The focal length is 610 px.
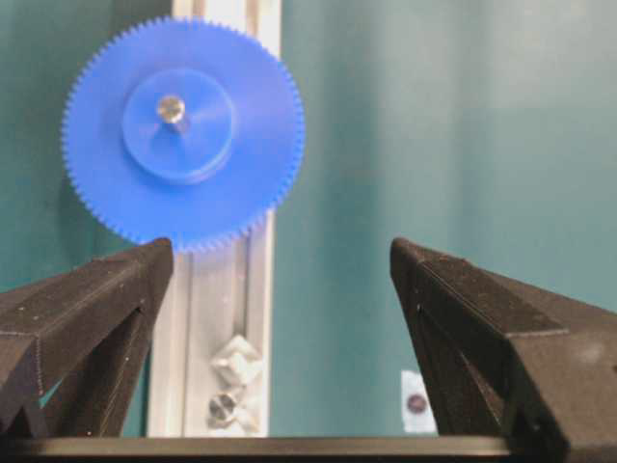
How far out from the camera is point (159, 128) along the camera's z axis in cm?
29.8

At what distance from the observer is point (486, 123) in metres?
0.377

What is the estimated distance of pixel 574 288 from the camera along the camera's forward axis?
354mm

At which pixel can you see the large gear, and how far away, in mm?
(183,134), 296 mm

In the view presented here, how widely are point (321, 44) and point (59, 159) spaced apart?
0.581 ft

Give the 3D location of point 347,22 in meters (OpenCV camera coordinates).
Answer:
(0.032, -0.132, 0.394)

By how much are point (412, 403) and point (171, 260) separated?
22.0 cm

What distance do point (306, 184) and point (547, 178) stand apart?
0.476 feet

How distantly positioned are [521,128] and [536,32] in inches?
2.73

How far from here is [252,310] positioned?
328mm

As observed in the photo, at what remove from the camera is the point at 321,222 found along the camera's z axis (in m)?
0.363

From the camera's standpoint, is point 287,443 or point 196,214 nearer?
point 287,443

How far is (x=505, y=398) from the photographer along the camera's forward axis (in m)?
0.099

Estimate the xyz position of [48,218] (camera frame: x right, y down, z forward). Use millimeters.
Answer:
(-146, -5, 361)

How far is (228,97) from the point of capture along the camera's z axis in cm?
30.1

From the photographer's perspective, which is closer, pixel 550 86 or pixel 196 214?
pixel 196 214

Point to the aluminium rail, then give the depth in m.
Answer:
(228,290), 0.329 m

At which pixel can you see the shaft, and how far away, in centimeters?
[172,107], 28.1 centimeters

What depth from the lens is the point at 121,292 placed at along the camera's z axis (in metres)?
0.128

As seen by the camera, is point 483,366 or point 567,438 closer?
point 567,438
